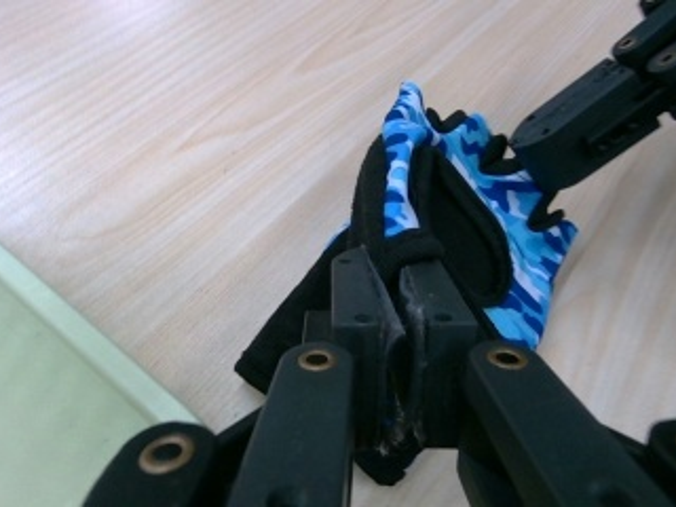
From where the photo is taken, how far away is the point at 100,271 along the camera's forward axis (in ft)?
0.650

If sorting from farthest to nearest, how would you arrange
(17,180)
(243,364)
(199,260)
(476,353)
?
(17,180) → (199,260) → (243,364) → (476,353)

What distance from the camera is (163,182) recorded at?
8.85 inches

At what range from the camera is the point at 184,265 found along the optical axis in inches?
7.86

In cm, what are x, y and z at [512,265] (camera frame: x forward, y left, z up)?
(14.8, -5.7, -0.4)

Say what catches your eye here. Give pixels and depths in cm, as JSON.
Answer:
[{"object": "glove", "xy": [524, 216], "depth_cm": 17.1}]

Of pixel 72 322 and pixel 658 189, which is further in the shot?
pixel 658 189

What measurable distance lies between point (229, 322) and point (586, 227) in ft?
0.538

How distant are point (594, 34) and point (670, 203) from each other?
0.443ft

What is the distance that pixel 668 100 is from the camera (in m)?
0.131

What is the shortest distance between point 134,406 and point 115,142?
141 millimetres

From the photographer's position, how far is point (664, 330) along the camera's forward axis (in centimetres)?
18.0

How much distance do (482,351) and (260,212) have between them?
160 mm

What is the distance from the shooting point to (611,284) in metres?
0.192

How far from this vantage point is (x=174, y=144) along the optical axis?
0.239 meters

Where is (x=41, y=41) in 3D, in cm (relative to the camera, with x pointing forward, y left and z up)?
(28.7, 18.5, 13.2)

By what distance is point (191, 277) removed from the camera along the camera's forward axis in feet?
0.645

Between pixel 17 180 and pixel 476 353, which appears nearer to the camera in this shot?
pixel 476 353
